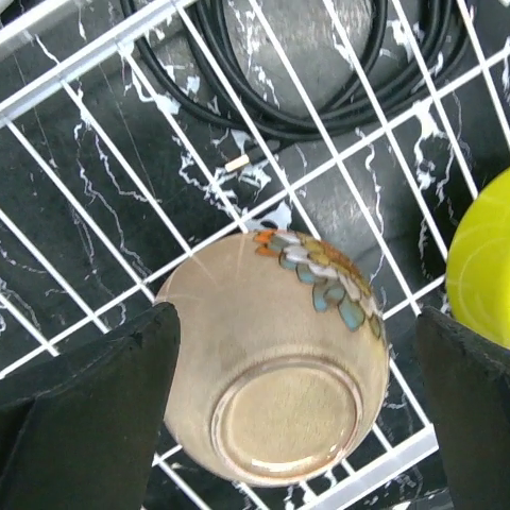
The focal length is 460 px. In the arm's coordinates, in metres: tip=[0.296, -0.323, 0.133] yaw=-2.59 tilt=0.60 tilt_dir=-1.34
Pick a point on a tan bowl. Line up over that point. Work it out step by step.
Tan bowl: pixel (282, 376)
Where the gripper would land: (282, 286)
Gap right in the picture ≈ -0.003 m
Gap up in the picture ≈ -0.028 m
Picture right, in the arm's axes = (cos(yaw), sin(yaw)) = (cos(-2.59), sin(-2.59)) = (-0.852, -0.524)
Picture up, in the arm's axes = (-sin(yaw), cos(yaw)) = (0.524, -0.852)
Move = gap right × picture right + gap up × picture up = -0.003 × (-0.852, -0.524) + (-0.028) × (0.524, -0.852) = (-0.012, 0.025) m
New position = tip + move = (0.296, -0.323) + (-0.012, 0.025) = (0.284, -0.298) m
Distance to move = √((-0.012)² + 0.025²) = 0.028 m
Lined up to begin with (within 0.02 m)? 0.028 ≥ 0.02, so no
